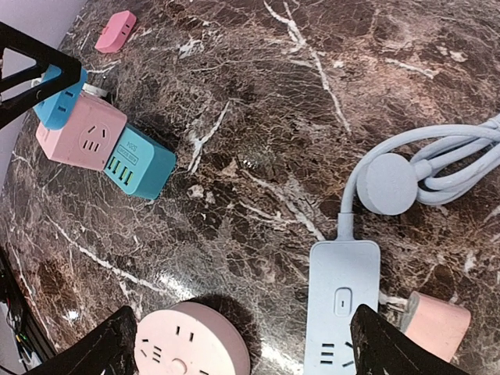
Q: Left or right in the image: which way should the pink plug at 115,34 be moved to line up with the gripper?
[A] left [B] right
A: B
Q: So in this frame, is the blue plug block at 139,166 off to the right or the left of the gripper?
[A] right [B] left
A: B
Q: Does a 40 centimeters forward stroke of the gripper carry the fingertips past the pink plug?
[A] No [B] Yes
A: B
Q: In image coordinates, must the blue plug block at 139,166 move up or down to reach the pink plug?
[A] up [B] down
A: A
